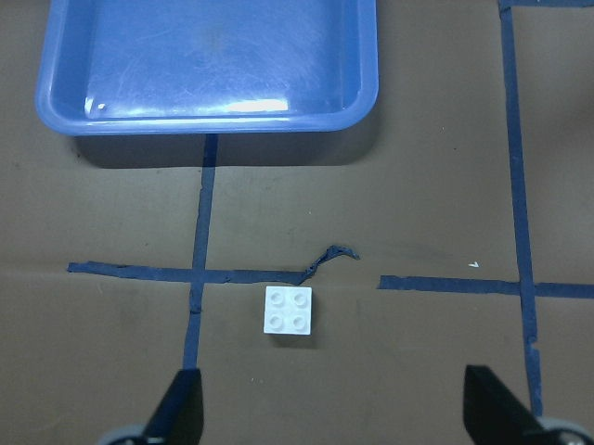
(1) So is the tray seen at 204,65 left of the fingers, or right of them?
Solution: Left.
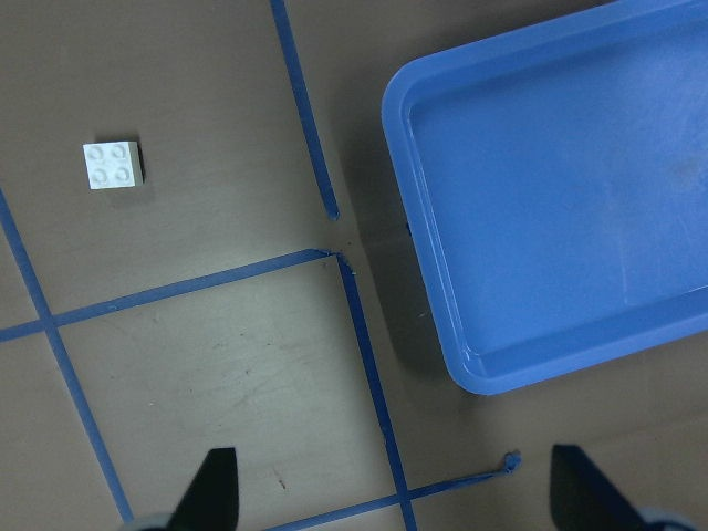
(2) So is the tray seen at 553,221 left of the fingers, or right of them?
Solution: Right.
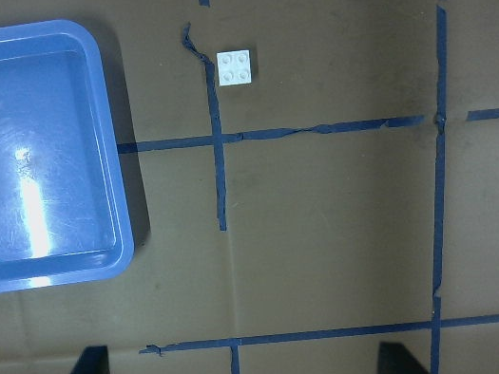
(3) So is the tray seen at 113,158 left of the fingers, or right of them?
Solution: Left.
